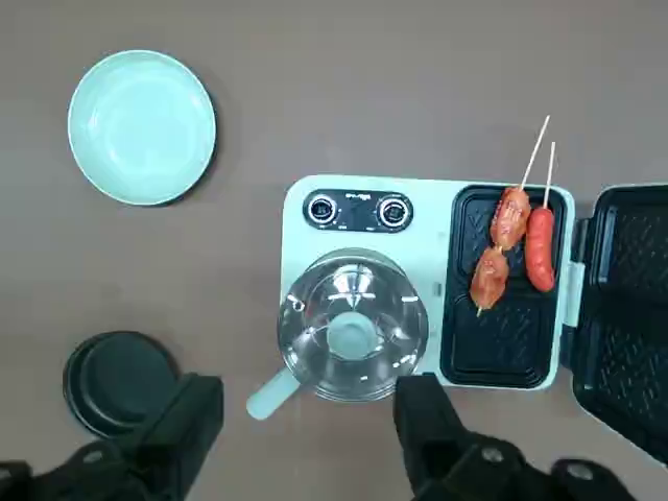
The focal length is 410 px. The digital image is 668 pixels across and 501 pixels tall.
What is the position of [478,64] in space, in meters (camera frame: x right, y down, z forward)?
(0.181, -0.244, 0.514)

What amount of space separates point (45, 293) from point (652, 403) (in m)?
0.748

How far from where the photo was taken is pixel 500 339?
50.3 centimetres

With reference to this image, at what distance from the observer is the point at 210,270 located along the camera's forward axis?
22.02 inches

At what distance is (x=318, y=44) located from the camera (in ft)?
1.708

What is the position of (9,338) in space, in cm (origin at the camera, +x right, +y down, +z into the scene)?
(-47.6, 12.2, 58.2)

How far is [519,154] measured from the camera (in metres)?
0.523

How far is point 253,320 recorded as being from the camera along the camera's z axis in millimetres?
564

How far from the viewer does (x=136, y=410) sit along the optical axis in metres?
0.582

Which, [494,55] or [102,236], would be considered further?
[102,236]

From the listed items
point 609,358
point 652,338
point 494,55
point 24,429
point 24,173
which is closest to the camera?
point 652,338

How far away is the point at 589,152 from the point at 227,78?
48.3 centimetres

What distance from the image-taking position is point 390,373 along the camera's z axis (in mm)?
410

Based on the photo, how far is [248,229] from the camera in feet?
1.808

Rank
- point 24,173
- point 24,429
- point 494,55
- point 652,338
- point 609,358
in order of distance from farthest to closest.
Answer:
point 24,429 > point 24,173 > point 494,55 > point 609,358 > point 652,338

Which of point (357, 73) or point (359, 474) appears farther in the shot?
point (359, 474)

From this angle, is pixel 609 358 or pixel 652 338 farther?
pixel 609 358

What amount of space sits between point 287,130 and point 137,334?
1.156ft

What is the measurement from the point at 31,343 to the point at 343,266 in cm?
49.7

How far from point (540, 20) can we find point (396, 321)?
0.425 m

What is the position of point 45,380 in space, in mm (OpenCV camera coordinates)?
(-428, 184, 587)

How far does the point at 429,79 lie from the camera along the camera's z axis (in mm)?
519

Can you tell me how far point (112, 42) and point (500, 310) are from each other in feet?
2.012
